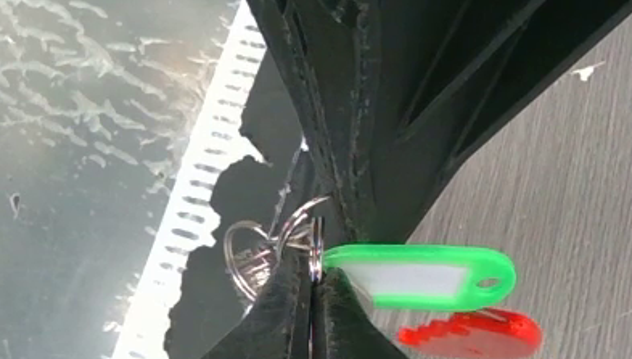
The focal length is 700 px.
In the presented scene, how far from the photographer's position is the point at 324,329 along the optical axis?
0.105 m

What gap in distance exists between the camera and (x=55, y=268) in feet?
1.392

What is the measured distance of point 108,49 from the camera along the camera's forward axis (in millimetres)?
464

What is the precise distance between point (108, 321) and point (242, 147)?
0.434 ft

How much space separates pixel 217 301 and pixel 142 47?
0.176 m

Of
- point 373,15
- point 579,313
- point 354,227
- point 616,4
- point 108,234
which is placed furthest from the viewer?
point 108,234

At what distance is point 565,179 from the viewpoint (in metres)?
0.421

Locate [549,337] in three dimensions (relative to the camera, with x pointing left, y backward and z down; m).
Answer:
(-0.134, -0.396, 0.091)

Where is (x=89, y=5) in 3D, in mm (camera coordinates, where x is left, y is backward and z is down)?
(153, -474, -117)

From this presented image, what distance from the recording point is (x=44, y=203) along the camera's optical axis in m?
0.436

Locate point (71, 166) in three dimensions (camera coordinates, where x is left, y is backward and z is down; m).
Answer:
(0.154, -0.442, -0.008)

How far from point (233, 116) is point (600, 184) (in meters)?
0.230

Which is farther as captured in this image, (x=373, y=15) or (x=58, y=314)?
(x=58, y=314)

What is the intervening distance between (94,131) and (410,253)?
34.5 centimetres

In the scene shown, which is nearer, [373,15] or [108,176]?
[373,15]

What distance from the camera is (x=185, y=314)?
0.411 metres

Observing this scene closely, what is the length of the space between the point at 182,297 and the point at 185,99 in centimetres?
12.7

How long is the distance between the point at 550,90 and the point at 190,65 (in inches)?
9.12

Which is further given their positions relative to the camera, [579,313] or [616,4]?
[579,313]

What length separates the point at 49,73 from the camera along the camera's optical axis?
1.514 feet

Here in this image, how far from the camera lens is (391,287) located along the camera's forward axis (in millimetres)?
156

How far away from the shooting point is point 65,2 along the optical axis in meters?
0.476

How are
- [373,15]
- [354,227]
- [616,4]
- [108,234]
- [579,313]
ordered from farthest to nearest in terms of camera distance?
[108,234] > [579,313] > [354,227] > [616,4] > [373,15]
